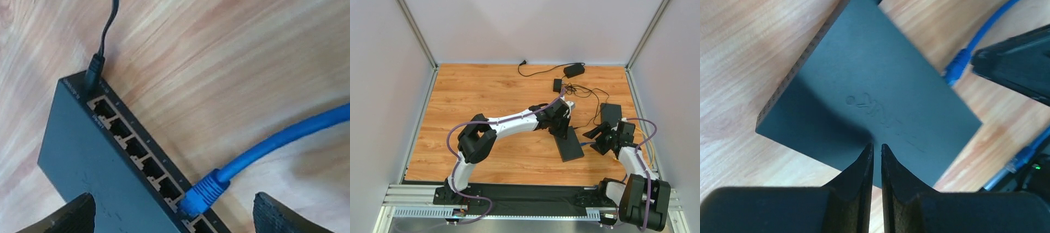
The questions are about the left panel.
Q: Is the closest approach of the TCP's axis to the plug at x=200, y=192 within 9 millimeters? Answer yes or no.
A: No
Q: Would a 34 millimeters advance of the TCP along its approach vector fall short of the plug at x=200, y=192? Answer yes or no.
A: No
